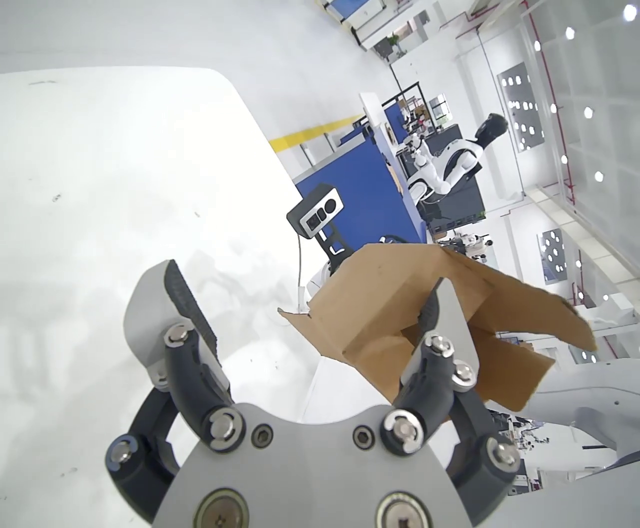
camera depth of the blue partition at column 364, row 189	103 centimetres
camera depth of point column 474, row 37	474 centimetres
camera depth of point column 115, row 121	30 centimetres
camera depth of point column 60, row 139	24 centimetres
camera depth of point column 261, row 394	37 centimetres
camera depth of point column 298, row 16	308 centimetres
